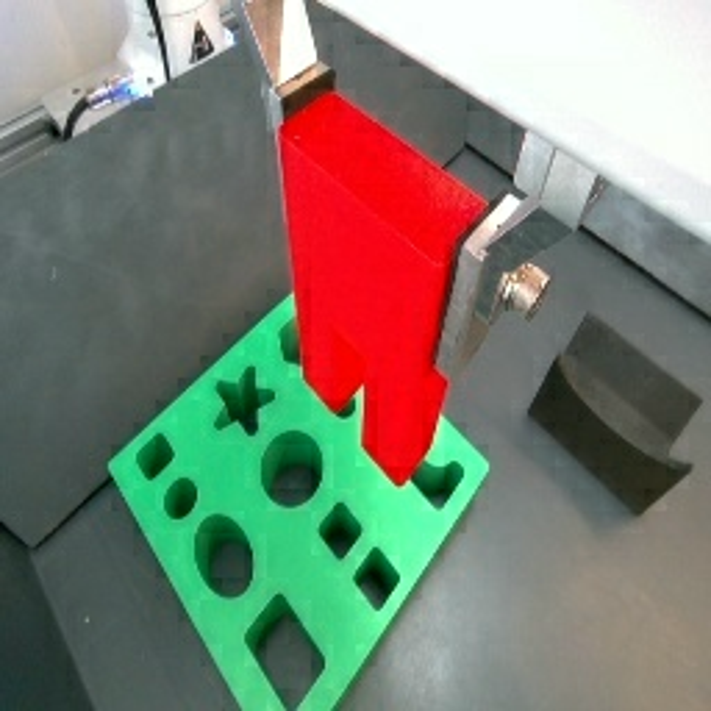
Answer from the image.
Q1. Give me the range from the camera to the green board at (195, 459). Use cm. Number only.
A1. 36.8

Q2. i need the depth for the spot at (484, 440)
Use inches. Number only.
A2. 17.2

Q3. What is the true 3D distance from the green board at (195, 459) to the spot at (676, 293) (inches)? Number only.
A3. 22.1

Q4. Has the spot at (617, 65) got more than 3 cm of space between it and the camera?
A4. Yes

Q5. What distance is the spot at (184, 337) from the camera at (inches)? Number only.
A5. 17.5

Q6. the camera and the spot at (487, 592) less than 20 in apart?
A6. Yes

